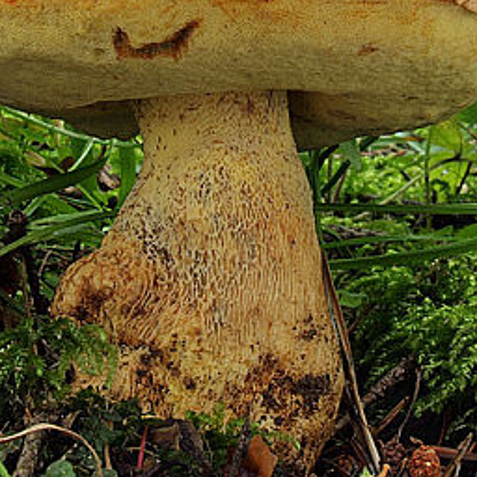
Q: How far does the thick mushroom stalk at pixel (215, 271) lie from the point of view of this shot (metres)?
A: 0.226m
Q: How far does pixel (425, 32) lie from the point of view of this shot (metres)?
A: 0.191m
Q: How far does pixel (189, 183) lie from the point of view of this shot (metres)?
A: 0.232m
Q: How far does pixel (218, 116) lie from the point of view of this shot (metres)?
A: 0.233m
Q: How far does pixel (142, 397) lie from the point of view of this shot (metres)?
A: 0.219m
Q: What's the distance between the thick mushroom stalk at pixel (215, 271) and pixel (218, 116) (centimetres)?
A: 3.3cm
